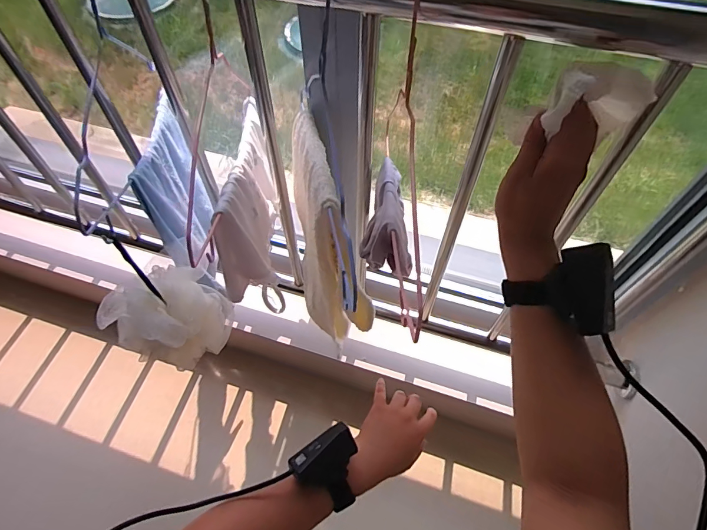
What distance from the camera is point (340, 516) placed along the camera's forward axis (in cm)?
82.6

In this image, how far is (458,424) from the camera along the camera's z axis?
0.894 m

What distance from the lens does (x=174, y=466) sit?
0.886 metres

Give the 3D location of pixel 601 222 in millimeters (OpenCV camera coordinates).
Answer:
(1355, -233, 2198)

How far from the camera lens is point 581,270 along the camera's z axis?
1.011 ft

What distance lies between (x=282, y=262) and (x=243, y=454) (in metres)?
0.464

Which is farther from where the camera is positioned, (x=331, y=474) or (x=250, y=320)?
(x=250, y=320)

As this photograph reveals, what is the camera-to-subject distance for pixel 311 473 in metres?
0.414

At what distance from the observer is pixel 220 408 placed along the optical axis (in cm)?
94.6

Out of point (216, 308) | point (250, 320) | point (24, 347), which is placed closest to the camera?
point (216, 308)

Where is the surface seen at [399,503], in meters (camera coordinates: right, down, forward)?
(0.096, 0.500, 0.844)

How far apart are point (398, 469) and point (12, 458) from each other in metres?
1.406

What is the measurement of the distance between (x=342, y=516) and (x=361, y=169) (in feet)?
2.333

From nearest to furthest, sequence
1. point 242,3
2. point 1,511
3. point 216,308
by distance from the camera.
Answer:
1. point 242,3
2. point 216,308
3. point 1,511

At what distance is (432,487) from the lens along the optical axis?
85.8 centimetres

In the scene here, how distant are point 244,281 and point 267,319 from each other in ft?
1.301

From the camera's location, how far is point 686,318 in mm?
597

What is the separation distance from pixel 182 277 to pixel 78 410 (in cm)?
66.1

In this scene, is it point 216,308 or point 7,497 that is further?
point 7,497

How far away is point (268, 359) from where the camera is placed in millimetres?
994

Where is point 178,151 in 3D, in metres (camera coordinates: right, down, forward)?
(-0.266, -0.173, 0.613)

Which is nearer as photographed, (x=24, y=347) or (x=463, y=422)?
(x=463, y=422)

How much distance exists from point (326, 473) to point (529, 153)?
1.205ft
